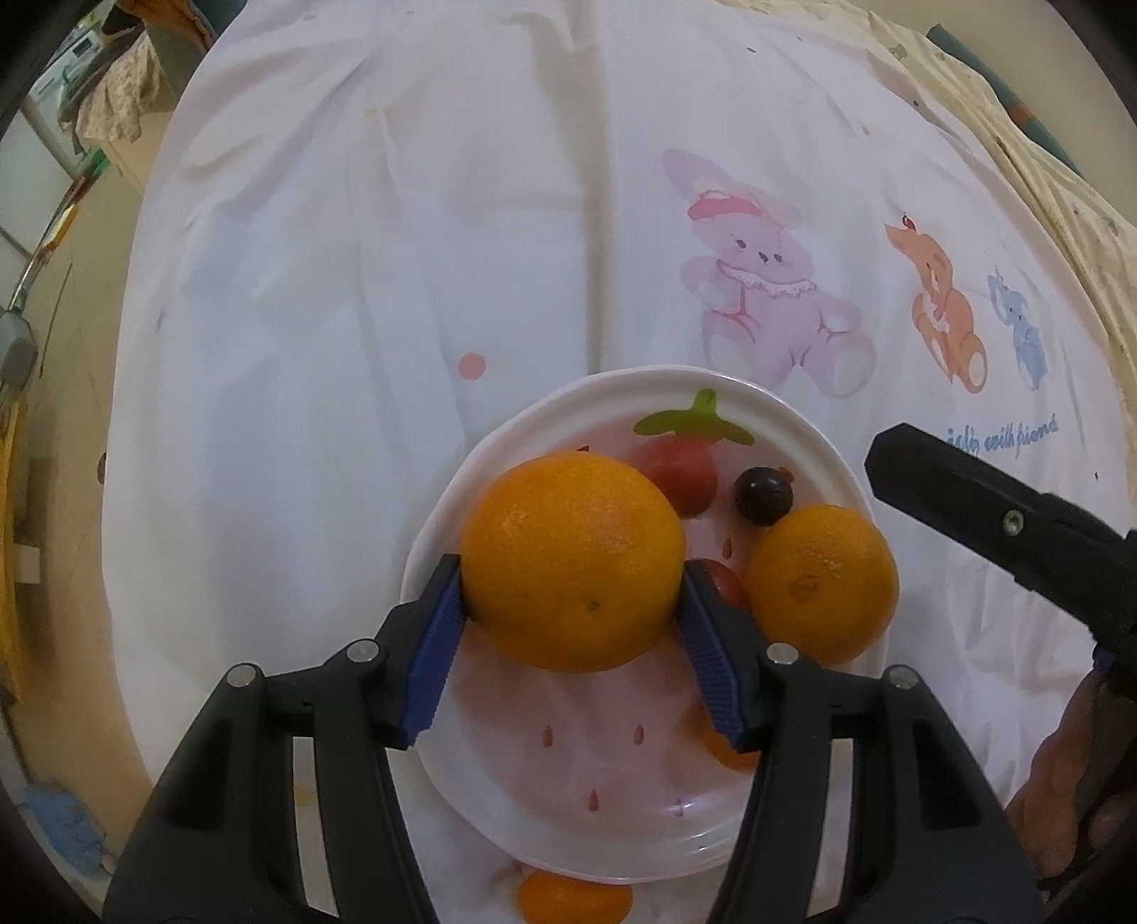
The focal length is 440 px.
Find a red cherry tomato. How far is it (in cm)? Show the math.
Pixel: (681, 463)
Opposite edges: (655, 439), (712, 500)
Size in pixels = sqrt((712 - 655)^2 + (500 - 439)^2) = 83 px
Physical size ≈ 3.1 cm
Depth = focal length * physical size / size in pixels = 440 * 3.1 / 83 = 16.4 cm
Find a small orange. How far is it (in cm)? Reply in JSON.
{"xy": [823, 582], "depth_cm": 12.3}
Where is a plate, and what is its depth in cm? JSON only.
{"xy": [586, 775], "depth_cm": 13.1}
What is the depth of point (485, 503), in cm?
11.0
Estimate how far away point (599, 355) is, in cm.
16.6
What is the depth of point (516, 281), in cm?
16.5
